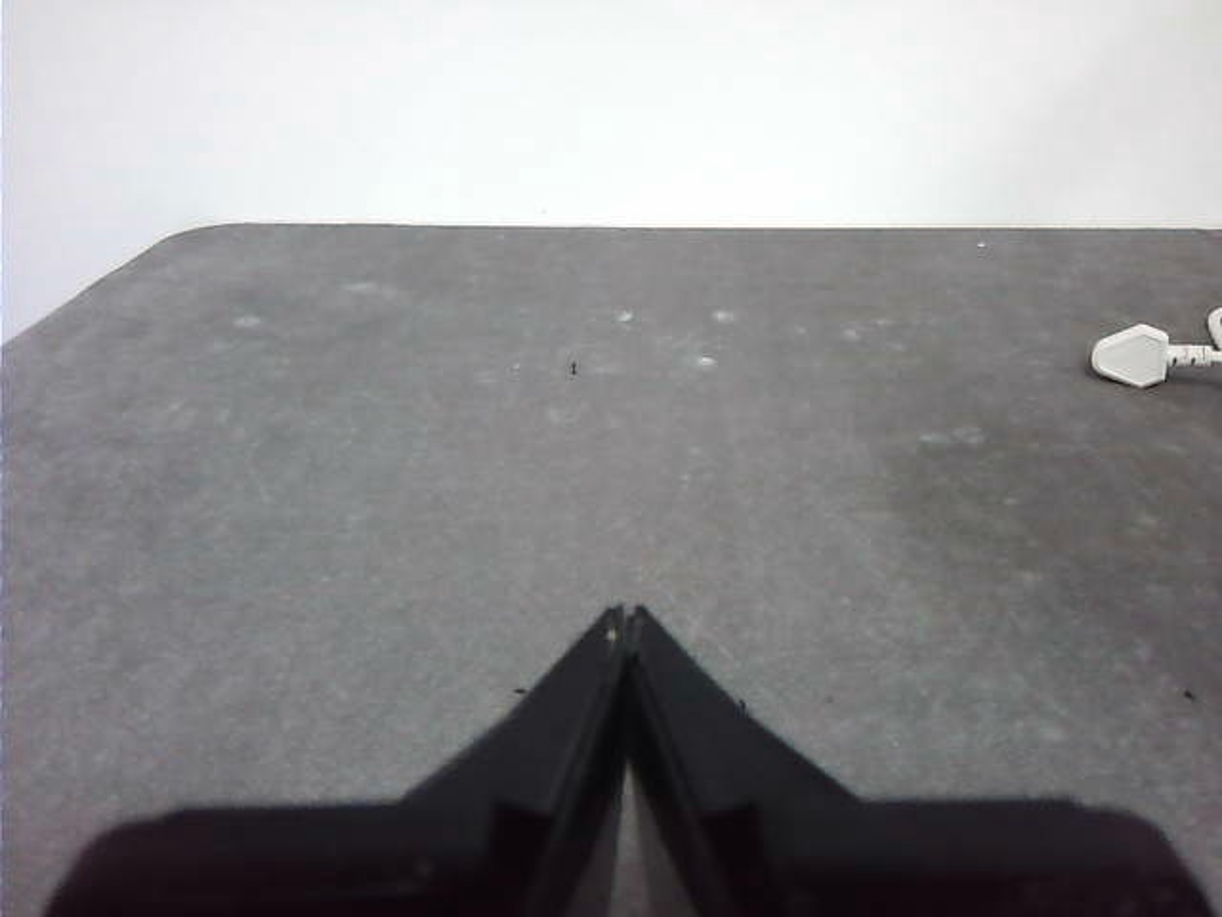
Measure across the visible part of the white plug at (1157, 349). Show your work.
Real span ≈ 3.0 cm
Edge pixels: (1153, 326), (1163, 381)
Span in the image = sqrt((1163 - 1153)^2 + (381 - 326)^2) = 56 px
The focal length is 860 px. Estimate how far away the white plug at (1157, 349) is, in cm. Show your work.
Depth = focal length * real span / span in the image = 860 * 3.0 / 56 = 46.1 cm
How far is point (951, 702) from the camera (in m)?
0.278
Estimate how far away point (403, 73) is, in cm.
66.2
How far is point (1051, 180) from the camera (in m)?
0.708
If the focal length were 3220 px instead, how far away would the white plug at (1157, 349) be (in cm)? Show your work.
Depth = focal length * real span / span in the image = 3220 * 3.0 / 56 = 172.5 cm
